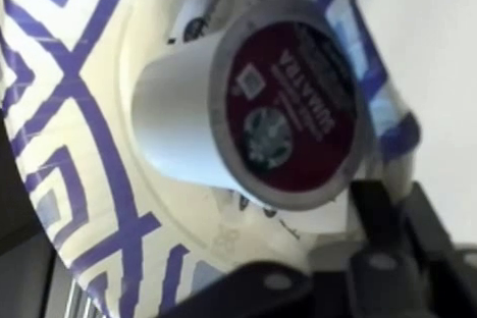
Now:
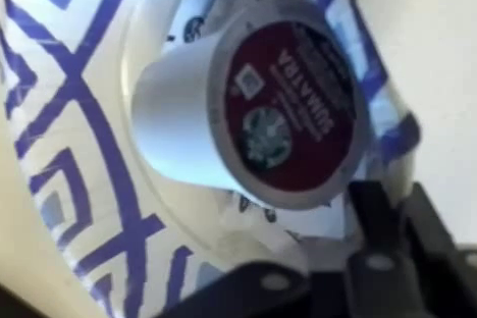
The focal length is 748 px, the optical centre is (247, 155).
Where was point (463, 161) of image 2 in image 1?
out of view
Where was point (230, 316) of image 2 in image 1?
on the gripper
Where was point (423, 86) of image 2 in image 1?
out of view
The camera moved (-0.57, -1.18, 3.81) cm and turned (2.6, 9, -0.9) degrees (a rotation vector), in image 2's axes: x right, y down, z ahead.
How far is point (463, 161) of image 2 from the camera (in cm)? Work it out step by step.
Match in image 1: out of view, so can't triangulate
Depth by eye ≈ 22.4 cm
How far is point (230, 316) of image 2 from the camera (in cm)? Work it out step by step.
Match in image 1: it moves with the camera, so can't triangulate
Depth by eye ≈ 11.0 cm
